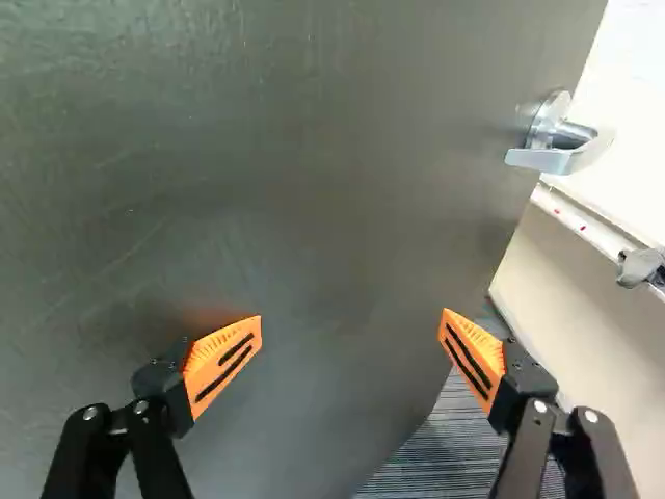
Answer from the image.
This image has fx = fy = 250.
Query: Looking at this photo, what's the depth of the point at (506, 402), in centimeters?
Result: 11.0 centimeters.
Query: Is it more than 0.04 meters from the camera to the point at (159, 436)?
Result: Yes.
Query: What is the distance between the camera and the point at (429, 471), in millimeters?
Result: 818 millimeters.
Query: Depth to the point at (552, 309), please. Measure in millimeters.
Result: 1018 millimeters.
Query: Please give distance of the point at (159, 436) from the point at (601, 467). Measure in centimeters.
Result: 15.7 centimeters.
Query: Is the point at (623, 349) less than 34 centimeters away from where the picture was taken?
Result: No.
